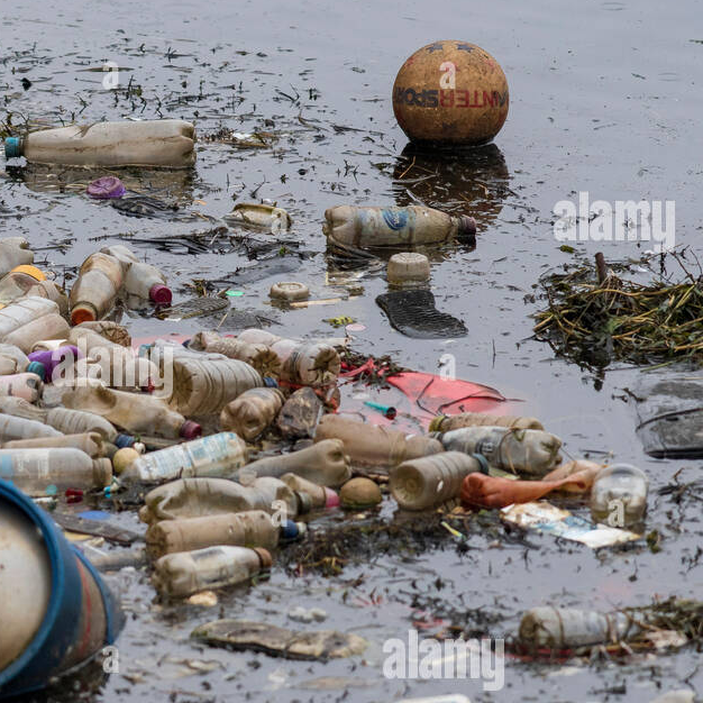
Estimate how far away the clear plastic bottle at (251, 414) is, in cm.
784.4
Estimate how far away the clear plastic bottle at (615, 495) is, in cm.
715.6
